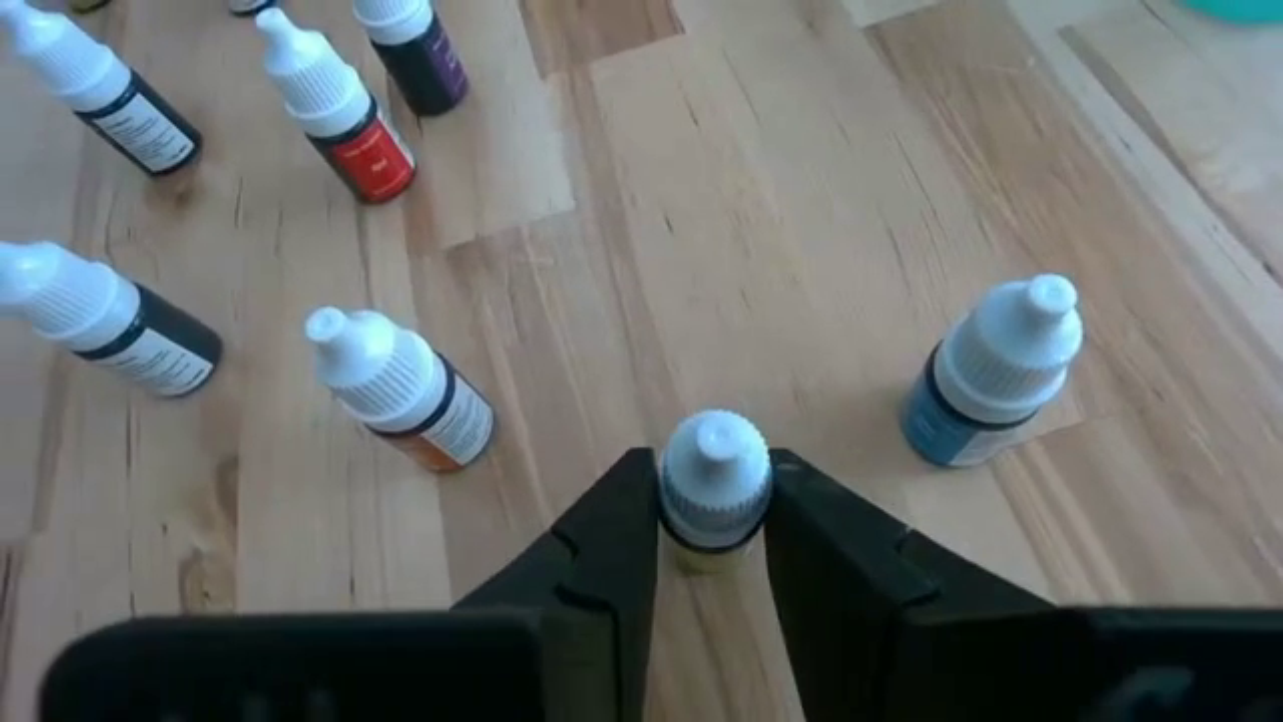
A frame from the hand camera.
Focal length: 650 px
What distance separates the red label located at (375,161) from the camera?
Roughly 159 millimetres.
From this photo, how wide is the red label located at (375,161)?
Roughly 15 millimetres.
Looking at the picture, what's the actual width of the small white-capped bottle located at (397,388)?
Roughly 17 millimetres.
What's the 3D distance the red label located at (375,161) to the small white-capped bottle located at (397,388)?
Roughly 80 millimetres.
